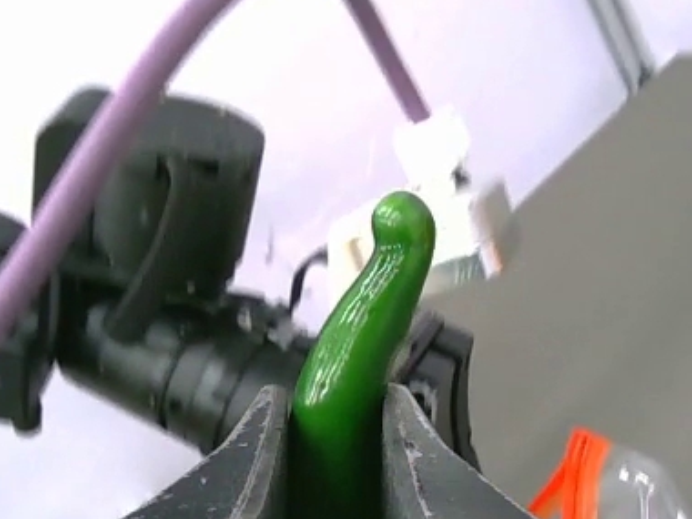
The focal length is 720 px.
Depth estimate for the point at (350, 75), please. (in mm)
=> 729 millimeters from the camera.
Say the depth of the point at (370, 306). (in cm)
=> Roughly 12.3 centimeters from the viewpoint.
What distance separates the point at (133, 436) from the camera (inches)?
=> Approximately 27.8 inches.
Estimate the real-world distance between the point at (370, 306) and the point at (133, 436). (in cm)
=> Just about 64.5 centimeters.
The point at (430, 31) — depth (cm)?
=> I'd say 74.9 centimeters.
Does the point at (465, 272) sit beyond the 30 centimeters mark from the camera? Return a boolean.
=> false
